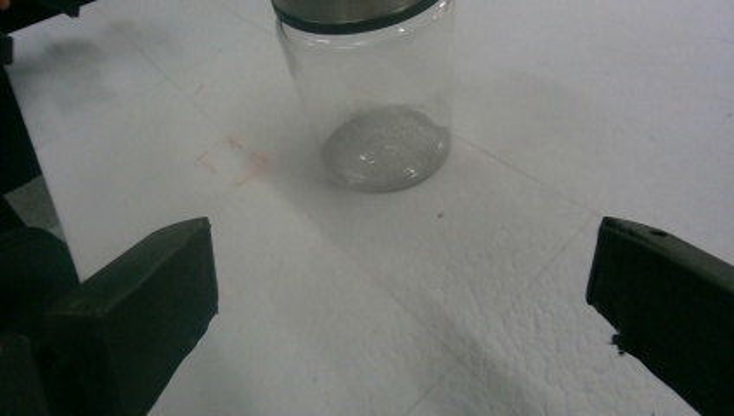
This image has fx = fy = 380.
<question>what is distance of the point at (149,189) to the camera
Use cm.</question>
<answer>22.6</answer>
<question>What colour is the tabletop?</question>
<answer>The tabletop is white.</answer>
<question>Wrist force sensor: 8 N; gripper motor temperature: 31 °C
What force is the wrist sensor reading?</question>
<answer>8 N</answer>
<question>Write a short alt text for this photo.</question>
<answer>A clear glass jar stands on a white surface in front of two open black gripper fingers.</answer>
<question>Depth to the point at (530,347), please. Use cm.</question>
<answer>13.8</answer>
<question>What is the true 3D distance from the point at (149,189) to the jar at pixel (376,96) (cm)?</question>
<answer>15.9</answer>
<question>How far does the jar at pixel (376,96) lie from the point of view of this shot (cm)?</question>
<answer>14.8</answer>
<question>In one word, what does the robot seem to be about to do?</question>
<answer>Grasping</answer>
